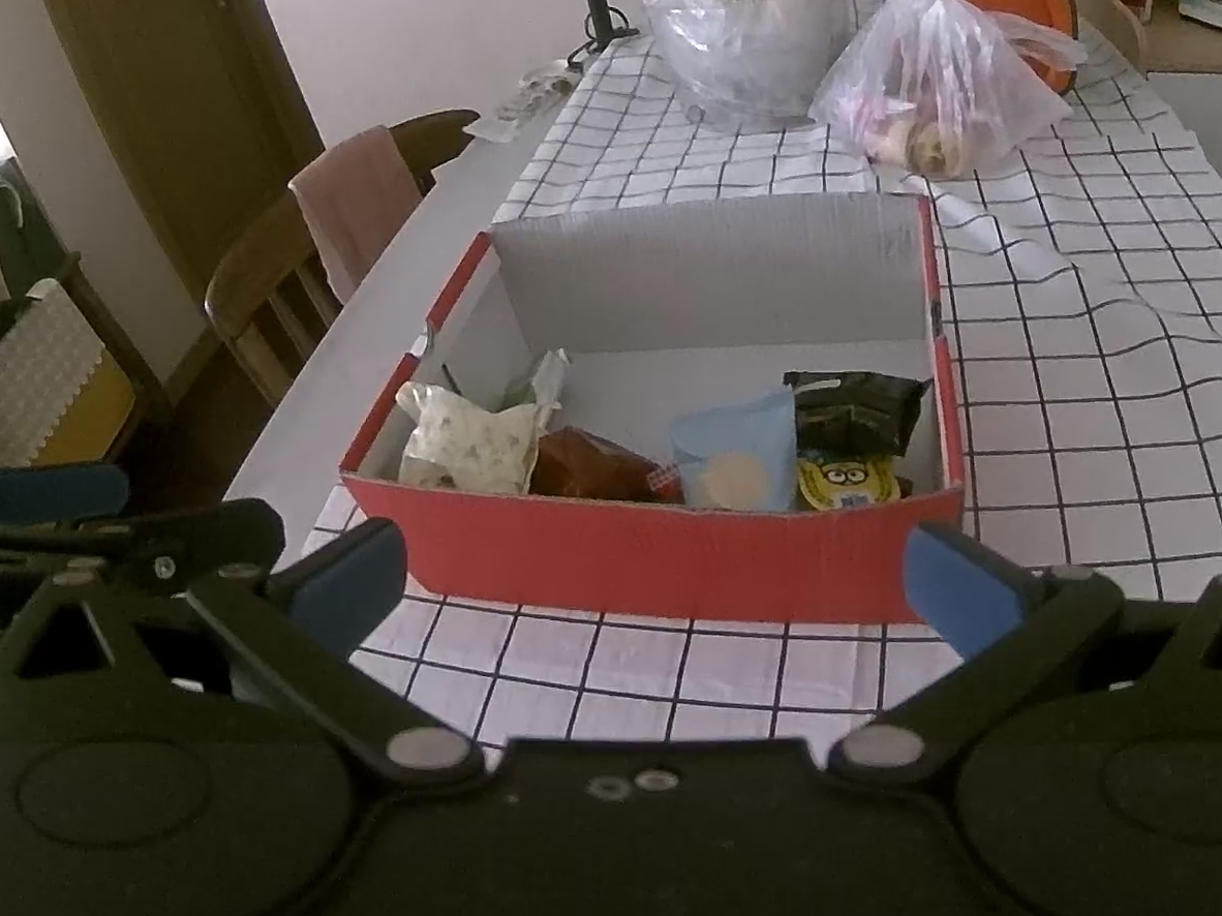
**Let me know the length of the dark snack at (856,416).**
Roughly 5.8 centimeters.

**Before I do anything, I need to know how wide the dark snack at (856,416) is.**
Roughly 4.1 centimeters.

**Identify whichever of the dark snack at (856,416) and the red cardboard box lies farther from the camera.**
The red cardboard box.

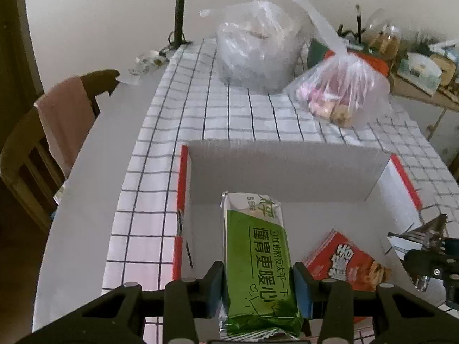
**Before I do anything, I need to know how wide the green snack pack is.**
Roughly 3.5 centimeters.

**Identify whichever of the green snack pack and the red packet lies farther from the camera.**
The red packet.

